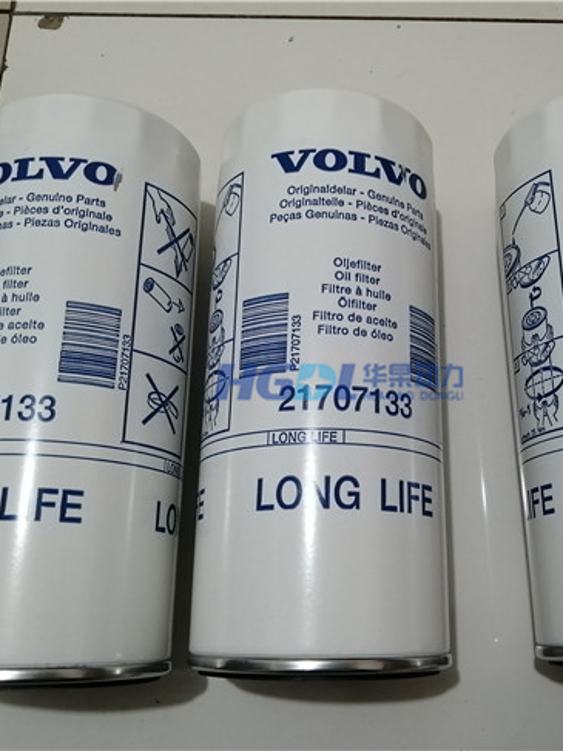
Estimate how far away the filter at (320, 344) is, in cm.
36.6
